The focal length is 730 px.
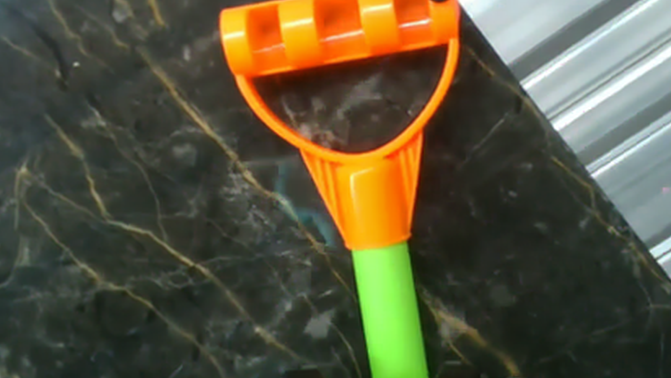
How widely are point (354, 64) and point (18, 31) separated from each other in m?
0.117

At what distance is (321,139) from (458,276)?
7.0cm

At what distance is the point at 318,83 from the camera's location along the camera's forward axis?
0.260m

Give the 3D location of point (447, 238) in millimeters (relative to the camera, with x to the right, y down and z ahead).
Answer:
(40, 18, 264)

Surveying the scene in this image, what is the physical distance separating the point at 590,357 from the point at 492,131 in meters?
0.091

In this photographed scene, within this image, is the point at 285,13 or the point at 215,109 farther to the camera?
the point at 215,109

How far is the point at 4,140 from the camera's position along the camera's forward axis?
0.273 meters

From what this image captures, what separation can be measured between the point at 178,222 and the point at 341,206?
0.063m

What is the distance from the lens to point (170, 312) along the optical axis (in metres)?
0.277

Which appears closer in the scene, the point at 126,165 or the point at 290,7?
the point at 290,7

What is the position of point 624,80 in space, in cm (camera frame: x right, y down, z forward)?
(10.2, -3.8, 25.2)

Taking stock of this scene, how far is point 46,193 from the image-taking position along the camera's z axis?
27.4 centimetres

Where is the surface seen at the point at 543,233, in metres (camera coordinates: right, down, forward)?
(0.075, 0.016, 0.260)

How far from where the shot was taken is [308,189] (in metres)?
0.266

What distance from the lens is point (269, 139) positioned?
26.4cm

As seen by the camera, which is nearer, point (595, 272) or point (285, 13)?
point (285, 13)

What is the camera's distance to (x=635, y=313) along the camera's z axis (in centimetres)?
26.2

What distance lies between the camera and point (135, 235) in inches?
10.77

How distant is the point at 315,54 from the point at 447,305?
0.102m

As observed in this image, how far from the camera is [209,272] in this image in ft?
0.897

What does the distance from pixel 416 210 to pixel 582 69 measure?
0.077m
